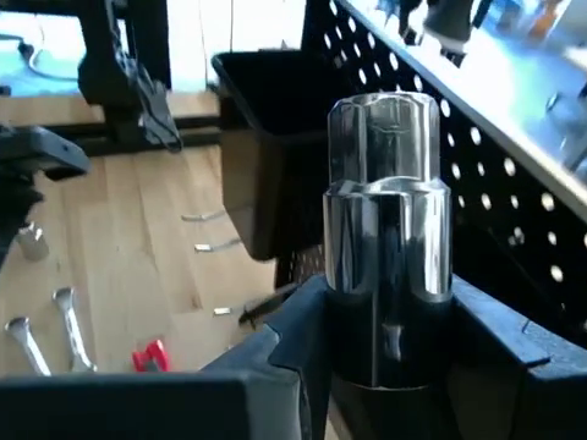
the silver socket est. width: 1.1 inches
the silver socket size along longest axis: 2.4 inches
